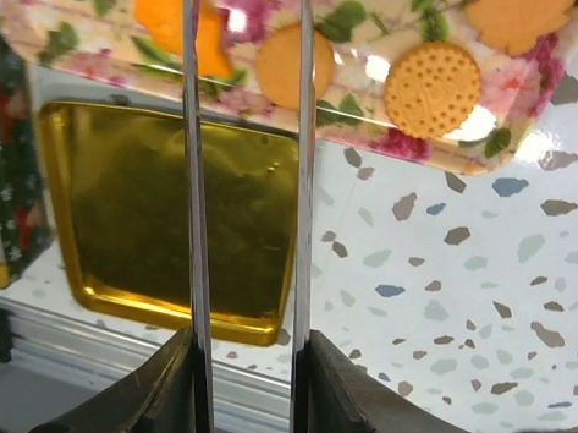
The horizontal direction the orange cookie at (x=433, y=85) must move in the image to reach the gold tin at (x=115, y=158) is left.
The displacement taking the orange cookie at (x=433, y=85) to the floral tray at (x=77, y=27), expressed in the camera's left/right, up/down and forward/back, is 192 millimetres to the left, 47 millimetres up and 32 millimetres forward.
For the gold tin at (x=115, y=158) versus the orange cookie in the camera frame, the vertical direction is down.
